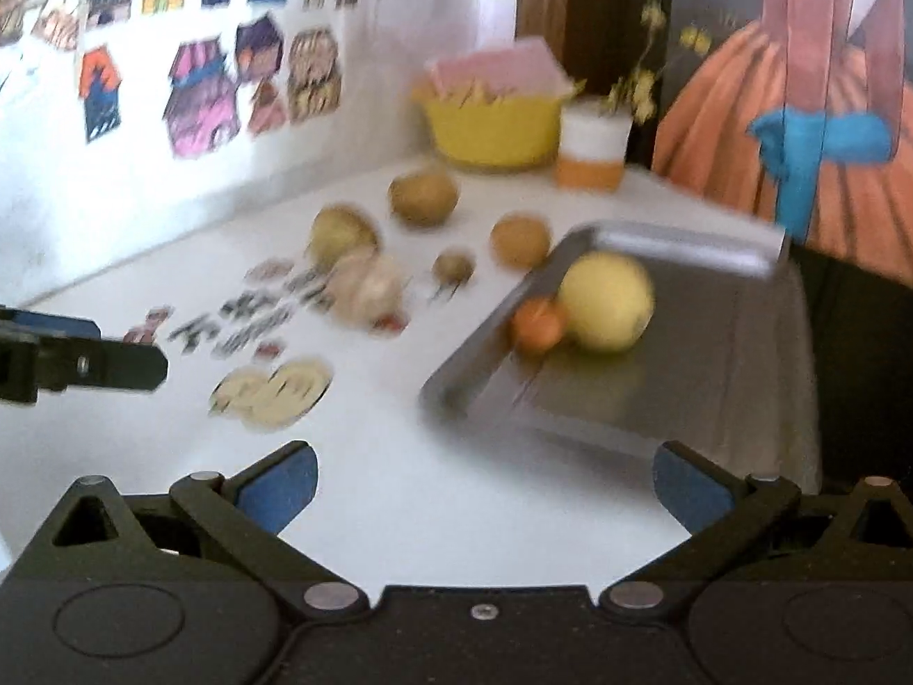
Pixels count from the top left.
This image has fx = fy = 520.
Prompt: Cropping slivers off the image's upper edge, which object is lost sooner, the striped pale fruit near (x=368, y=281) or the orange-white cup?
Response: the orange-white cup

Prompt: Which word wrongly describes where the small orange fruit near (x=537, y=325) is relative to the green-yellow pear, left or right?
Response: left

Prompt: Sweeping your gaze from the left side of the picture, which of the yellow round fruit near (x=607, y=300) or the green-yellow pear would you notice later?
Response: the yellow round fruit

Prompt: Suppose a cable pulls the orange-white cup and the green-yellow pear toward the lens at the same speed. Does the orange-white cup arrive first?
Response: no

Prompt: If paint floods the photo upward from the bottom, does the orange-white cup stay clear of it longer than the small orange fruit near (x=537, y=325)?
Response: yes

